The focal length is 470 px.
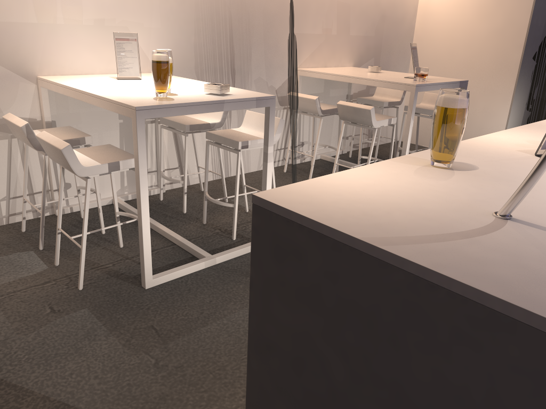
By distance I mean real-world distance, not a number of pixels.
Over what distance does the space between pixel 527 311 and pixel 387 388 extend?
381 mm

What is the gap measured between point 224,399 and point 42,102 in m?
2.63

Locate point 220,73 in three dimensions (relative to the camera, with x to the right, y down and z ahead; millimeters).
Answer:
(-505, -1265, 4551)

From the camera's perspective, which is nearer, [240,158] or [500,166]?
[500,166]

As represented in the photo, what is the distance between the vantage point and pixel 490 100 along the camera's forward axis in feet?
19.6

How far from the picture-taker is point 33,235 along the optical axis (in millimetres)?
3465

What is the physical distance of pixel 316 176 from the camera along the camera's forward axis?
518 cm

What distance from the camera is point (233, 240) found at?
11.6ft

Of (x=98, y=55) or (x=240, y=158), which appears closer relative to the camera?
(x=240, y=158)

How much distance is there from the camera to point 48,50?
3.47 meters

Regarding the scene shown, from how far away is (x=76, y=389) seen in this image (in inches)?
80.6

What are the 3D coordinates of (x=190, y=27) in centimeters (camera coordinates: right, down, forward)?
(-73, -157, 420)

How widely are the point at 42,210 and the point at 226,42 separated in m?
2.34

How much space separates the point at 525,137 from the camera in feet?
6.95

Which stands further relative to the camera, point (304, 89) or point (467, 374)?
point (304, 89)

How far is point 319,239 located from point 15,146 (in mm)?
3186

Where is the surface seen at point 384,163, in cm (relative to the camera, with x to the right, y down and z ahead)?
(37, -14, 158)

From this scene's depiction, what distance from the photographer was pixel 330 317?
1113mm

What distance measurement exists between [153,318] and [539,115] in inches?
158

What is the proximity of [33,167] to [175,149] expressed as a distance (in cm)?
126

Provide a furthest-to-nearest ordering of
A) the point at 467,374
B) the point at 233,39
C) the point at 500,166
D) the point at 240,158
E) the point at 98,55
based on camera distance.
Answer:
the point at 233,39
the point at 98,55
the point at 240,158
the point at 500,166
the point at 467,374

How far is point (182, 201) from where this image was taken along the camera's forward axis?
168 inches

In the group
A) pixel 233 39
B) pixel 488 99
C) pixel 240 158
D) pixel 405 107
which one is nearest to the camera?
pixel 240 158
